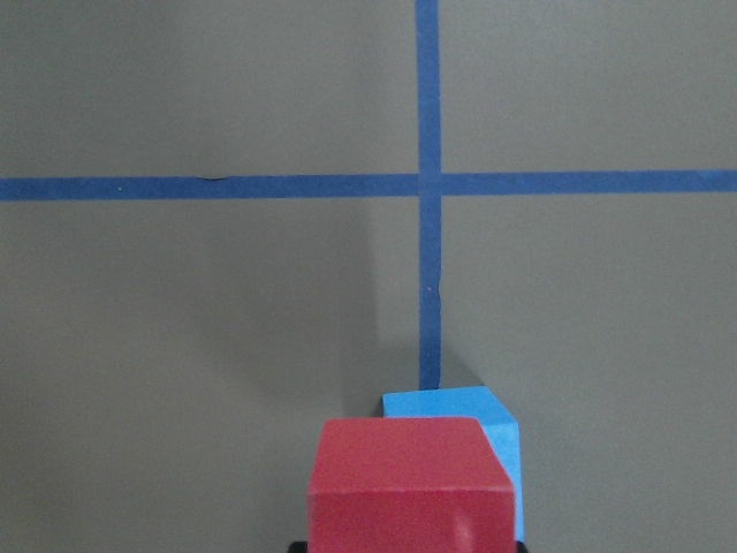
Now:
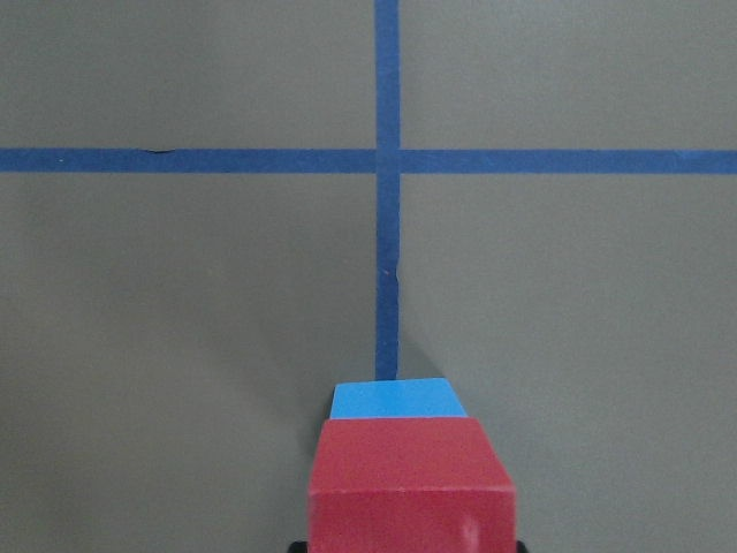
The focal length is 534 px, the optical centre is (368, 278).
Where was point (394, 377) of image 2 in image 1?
[437, 386]
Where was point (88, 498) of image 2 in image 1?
[147, 509]
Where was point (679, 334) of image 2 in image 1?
[702, 341]
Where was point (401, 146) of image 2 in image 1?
[442, 171]
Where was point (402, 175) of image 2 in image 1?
[443, 197]
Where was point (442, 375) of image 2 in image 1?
[483, 383]
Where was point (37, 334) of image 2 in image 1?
[97, 355]
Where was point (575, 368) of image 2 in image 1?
[606, 375]
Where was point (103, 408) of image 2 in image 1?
[161, 423]
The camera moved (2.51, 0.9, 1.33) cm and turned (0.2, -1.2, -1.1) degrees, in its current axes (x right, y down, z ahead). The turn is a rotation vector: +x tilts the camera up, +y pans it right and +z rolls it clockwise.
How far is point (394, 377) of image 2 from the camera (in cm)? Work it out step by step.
In image 1: (437, 386)
Lens distortion: small
With the camera's turn undone = (437, 386) rotated by (-0.2, 1.2, 1.1) degrees = (446, 390)
Shift in x = 446 - 394 = 52 px
Pixels from centre = 446 - 368 = 78 px
Depth = (focal length * move right - pixels from centre * move ahead) / shift = (534 * 2.51 - 78 * 1.33) / 52 = (1340.34 - 103.74) / 52 = 1236.6 / 52 = 23.8 cm
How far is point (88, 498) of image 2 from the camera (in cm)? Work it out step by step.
In image 1: (147, 509)
Lens distortion: small
With the camera's turn undone = (147, 509) rotated by (-0.2, 1.2, 1.1) degrees = (155, 505)
Shift in x = 155 - 88 = 67 px
Pixels from centre = 155 - 368 = -213 px
Depth = (focal length * move right - pixels from centre * move ahead) / shift = (534 * 2.51 - (-213) * 1.33) / 67 = (1340.34 - (-283.29)) / 67 = 1623.63 / 67 = 24.2 cm
